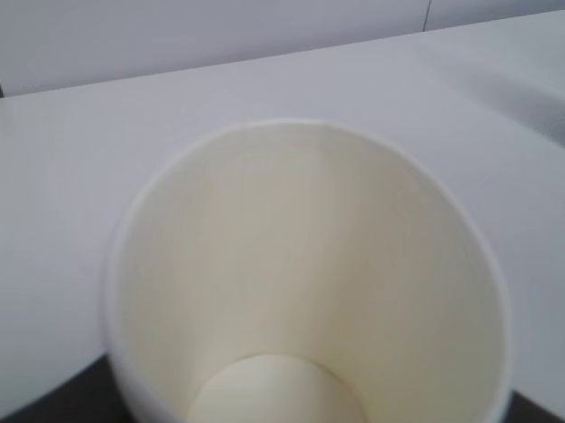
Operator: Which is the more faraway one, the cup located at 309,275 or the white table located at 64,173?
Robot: white table
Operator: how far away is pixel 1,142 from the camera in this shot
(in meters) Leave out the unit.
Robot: 0.247
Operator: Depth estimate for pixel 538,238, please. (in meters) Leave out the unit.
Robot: 0.203
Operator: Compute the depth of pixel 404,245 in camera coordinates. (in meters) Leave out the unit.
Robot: 0.105
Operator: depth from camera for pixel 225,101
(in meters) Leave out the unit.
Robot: 0.302
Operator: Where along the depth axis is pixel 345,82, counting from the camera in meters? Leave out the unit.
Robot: 0.336
